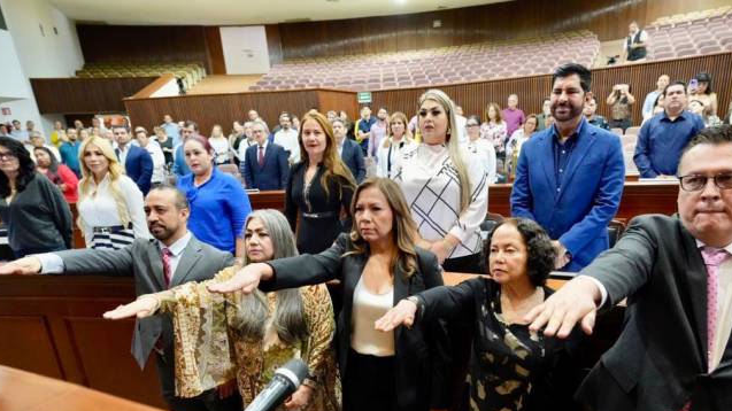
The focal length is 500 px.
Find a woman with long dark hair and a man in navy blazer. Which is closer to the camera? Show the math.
Woman with long dark hair: pixel (368, 355), depth ≈ 163.9 cm
Man in navy blazer: pixel (571, 173), depth ≈ 202.1 cm
Compare the depths: 163.9 < 202.1
Answer: woman with long dark hair
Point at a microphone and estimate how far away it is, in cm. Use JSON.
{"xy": [270, 397], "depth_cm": 85.3}
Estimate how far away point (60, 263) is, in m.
1.770
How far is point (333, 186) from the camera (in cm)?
241.6
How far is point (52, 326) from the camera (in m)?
2.145
